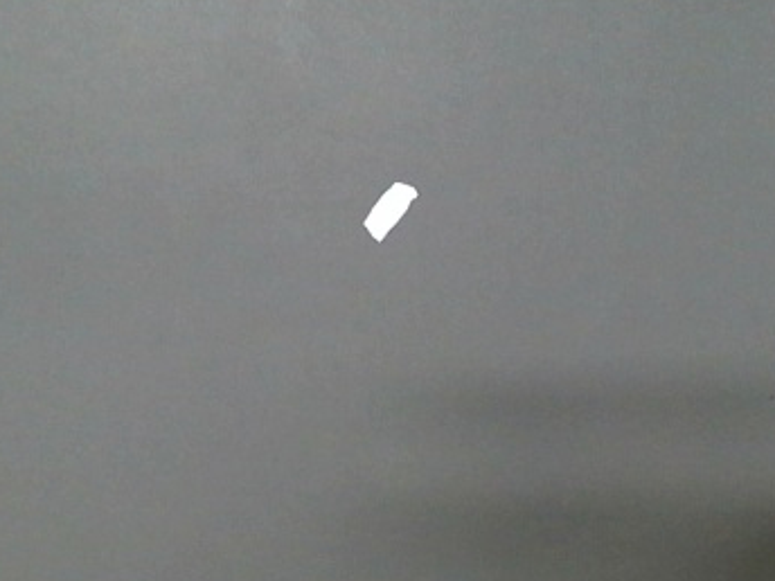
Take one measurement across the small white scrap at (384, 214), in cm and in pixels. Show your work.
Real size: about 3.8 cm
Edge pixels: (369, 232), (408, 188)
Size in pixels = sqrt((408 - 369)^2 + (232 - 188)^2) = 59 px
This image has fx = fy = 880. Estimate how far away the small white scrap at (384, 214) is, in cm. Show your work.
Distance from the camera = focal length * real size / size in pixels = 880 * 3.8 / 59 = 56.7 cm
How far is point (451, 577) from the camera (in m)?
0.651
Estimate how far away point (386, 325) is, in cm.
59.5
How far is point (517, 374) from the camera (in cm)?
60.0
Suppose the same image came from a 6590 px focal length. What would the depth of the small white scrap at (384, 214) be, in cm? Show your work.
Distance from the camera = focal length * real size / size in pixels = 6590 * 3.8 / 59 = 424.4 cm
